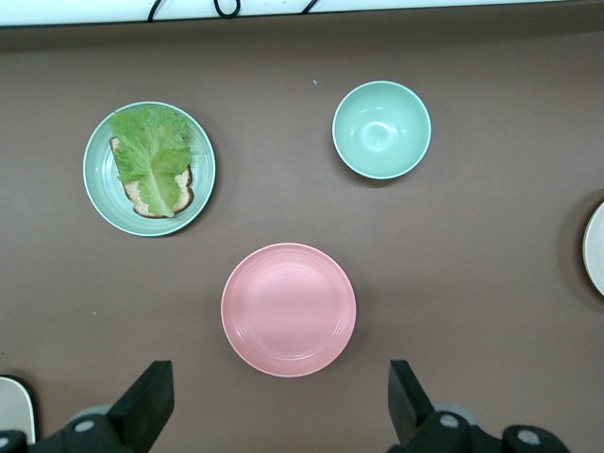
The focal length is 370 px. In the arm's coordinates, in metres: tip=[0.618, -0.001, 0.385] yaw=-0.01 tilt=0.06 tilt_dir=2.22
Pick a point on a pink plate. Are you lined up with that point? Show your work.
Pink plate: pixel (288, 310)
Going straight down, the gripper lands at: (308, 261)
Error right in the picture ≈ -0.032 m
Error up in the picture ≈ -0.073 m
Picture right, in the arm's axes = (cos(yaw), sin(yaw)) = (cos(-0.01), sin(-0.01)) = (1.000, -0.010)
Picture up, in the arm's axes = (-sin(yaw), cos(yaw)) = (0.010, 1.000)
Move = error right × picture right + error up × picture up = -0.032 × (1.000, -0.010) + (-0.073) × (0.010, 1.000) = (-0.033, -0.073) m
Target = tip + move = (0.618, -0.001) + (-0.033, -0.073) = (0.585, -0.074) m
Length of the move = √((-0.033)² + (-0.073)²) = 0.080 m
Lined up (within 0.02 m)? 0.080 ≥ 0.02, so no
